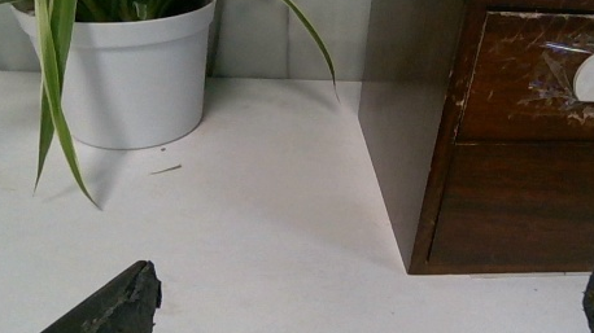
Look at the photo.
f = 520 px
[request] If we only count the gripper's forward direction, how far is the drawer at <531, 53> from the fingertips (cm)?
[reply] 20.4
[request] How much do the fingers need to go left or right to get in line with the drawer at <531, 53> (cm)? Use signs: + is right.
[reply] 10.8
